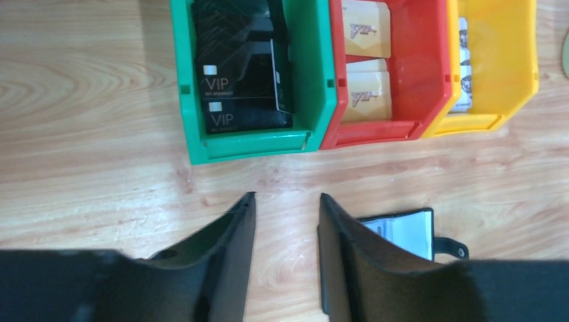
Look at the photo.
1. I want the one farther from the camera, the surface at (498, 162) or the surface at (313, 204).
Options: the surface at (313, 204) | the surface at (498, 162)
the surface at (498, 162)
2. How far away from the viewer does the surface at (219, 294) sit?
Options: 0.101 meters | 0.044 meters | 0.067 meters | 0.029 meters
0.067 meters
3. Guess how far the surface at (176, 182) is from the lens.
Options: 0.276 meters | 0.593 meters
0.276 meters
